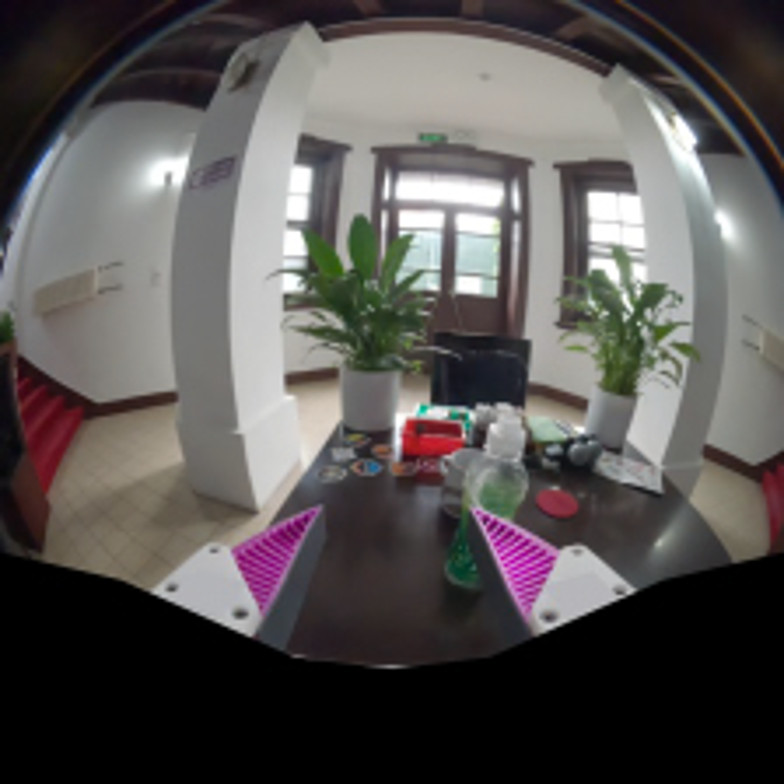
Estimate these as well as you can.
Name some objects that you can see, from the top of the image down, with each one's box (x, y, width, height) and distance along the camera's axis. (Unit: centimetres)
black office chair: [430, 332, 102, 74]; 119.9 cm
clear plastic bottle: [444, 413, 84, 175]; 28.1 cm
red box: [402, 416, 64, 39]; 65.1 cm
glass mug: [441, 448, 42, 70]; 50.2 cm
white paper: [595, 452, 70, 42]; 59.9 cm
round sticker: [350, 458, 32, 18]; 61.7 cm
round sticker: [318, 466, 28, 17]; 58.2 cm
red round coaster: [536, 490, 42, 28]; 49.5 cm

